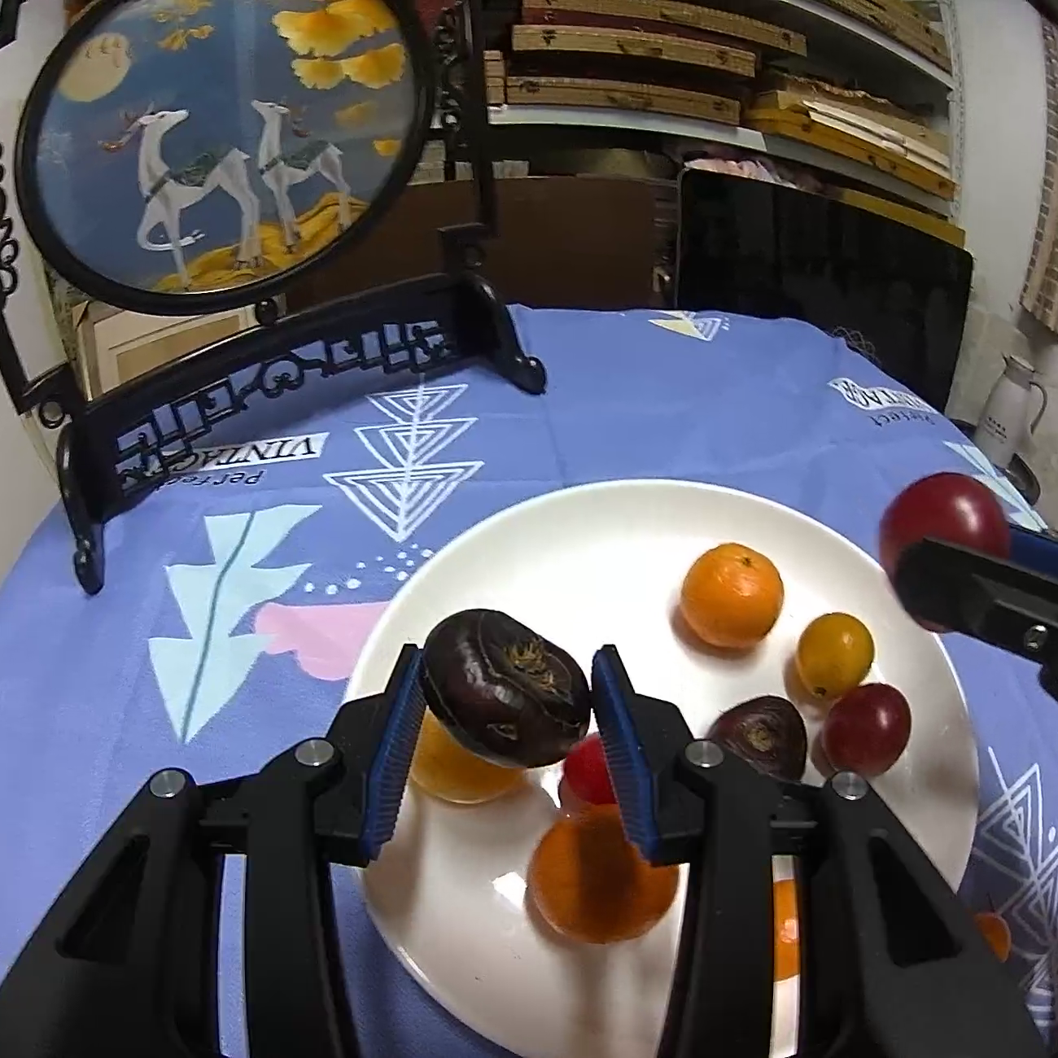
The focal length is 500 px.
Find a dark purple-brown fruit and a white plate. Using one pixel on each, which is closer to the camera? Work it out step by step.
Dark purple-brown fruit: pixel (507, 688), depth ≈ 10.2 cm
White plate: pixel (596, 522), depth ≈ 24.3 cm
Compare the depths: 10.2 < 24.3
Closer to the camera: dark purple-brown fruit
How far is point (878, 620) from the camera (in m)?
0.19
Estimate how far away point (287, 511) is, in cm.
29.6
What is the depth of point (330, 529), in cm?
28.3
